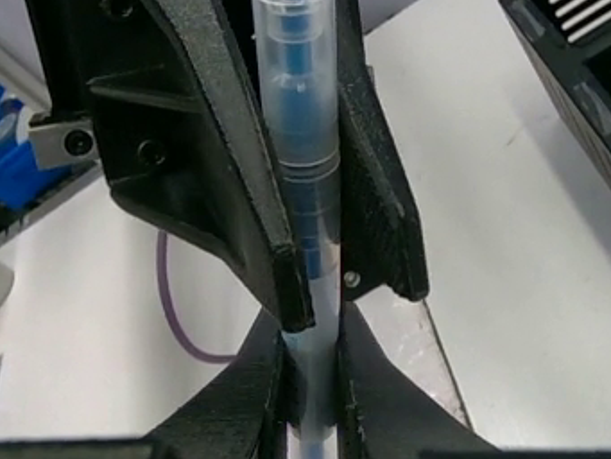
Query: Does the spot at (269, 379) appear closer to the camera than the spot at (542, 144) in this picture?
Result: Yes.
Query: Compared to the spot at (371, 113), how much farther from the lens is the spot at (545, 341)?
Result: 36.8 centimeters.
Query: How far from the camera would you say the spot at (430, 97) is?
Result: 66.4 centimeters.
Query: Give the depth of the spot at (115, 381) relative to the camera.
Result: 70.1 centimeters.
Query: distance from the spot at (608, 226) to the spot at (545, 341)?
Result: 9.3 centimeters.
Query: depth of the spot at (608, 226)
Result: 48.3 centimeters.
